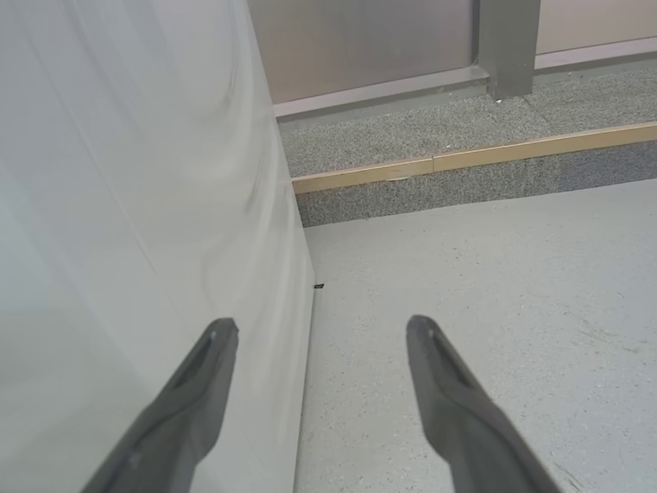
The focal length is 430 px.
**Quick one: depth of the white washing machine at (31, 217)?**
around 164 mm

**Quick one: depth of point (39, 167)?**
around 168 mm

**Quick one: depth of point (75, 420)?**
around 239 mm

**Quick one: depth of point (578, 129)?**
around 818 mm

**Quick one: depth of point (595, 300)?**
around 608 mm

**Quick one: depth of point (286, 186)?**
around 602 mm

